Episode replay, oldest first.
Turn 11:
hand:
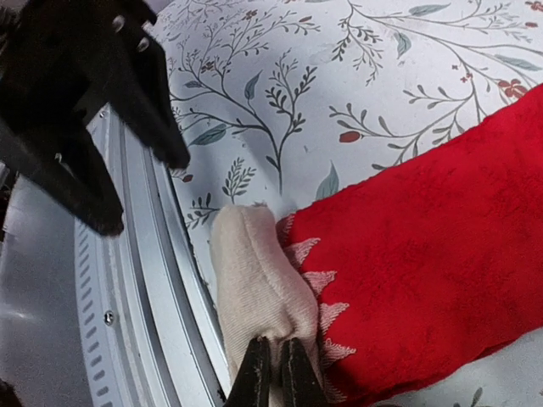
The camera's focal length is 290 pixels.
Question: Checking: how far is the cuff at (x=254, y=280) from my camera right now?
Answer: 9.4 centimeters

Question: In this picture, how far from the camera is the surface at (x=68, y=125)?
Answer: 11.5 centimeters

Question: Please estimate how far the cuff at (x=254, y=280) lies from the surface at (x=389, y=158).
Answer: 7.8 centimeters

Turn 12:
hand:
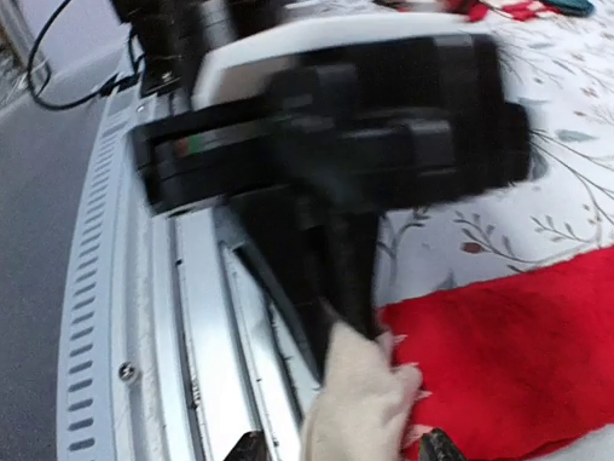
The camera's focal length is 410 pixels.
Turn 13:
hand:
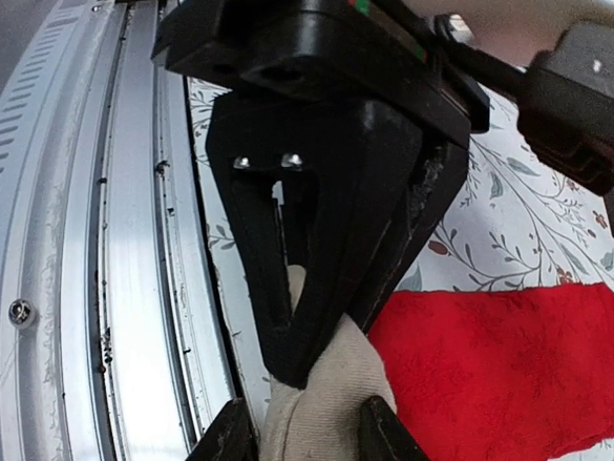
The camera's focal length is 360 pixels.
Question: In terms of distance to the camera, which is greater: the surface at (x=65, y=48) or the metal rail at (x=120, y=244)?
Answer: the surface at (x=65, y=48)

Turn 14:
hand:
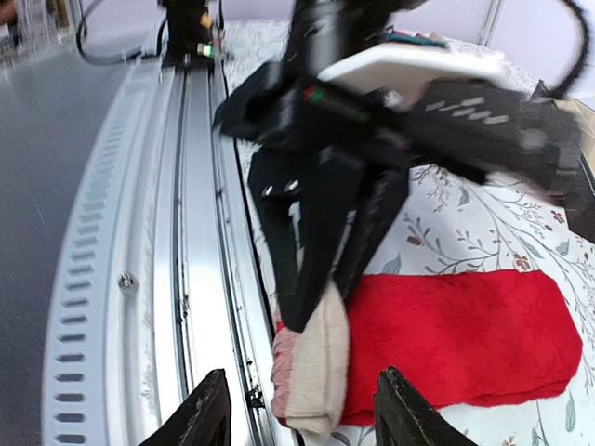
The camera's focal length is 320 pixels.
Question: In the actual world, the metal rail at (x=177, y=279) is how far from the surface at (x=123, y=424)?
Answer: 8.5 centimeters

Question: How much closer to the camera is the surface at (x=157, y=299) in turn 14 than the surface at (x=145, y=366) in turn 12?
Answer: 2.8 centimeters

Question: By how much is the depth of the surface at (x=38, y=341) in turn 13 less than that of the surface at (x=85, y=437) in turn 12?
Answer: 6.6 centimeters

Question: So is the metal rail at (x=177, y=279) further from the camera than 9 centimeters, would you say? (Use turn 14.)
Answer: yep

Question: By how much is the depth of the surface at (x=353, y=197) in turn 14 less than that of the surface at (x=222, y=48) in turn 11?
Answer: 12.0 centimeters

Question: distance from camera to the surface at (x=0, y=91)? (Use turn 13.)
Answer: 16.4 centimeters

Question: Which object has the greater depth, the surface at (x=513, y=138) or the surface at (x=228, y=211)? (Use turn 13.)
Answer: the surface at (x=513, y=138)

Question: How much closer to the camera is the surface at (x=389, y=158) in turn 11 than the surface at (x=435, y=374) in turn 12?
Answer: 2.3 centimeters

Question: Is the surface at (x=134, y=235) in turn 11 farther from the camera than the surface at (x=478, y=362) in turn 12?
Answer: yep

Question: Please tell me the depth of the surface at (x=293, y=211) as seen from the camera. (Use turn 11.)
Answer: 13.3 centimeters

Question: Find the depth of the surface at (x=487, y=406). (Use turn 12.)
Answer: 12.9 centimeters

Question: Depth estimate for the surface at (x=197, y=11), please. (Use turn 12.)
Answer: 13.0 centimeters

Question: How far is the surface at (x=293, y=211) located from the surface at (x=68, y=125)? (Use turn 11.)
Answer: 12.0 centimeters

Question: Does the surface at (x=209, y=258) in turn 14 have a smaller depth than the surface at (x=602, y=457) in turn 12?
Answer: nope

